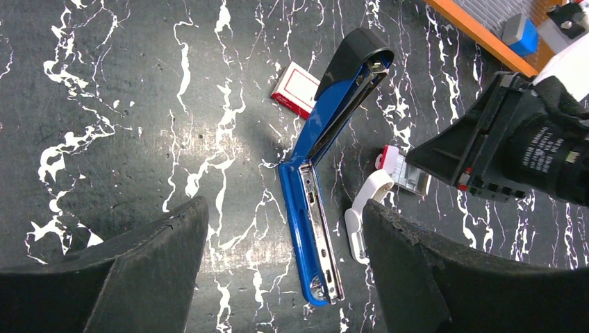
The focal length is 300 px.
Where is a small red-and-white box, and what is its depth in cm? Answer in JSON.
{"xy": [297, 86], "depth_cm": 30.1}
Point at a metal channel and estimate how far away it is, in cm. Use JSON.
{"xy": [332, 288], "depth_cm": 28.9}
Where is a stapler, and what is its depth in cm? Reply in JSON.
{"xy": [360, 62], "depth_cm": 17.3}
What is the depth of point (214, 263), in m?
0.275
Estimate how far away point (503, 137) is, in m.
0.222
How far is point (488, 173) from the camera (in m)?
0.230
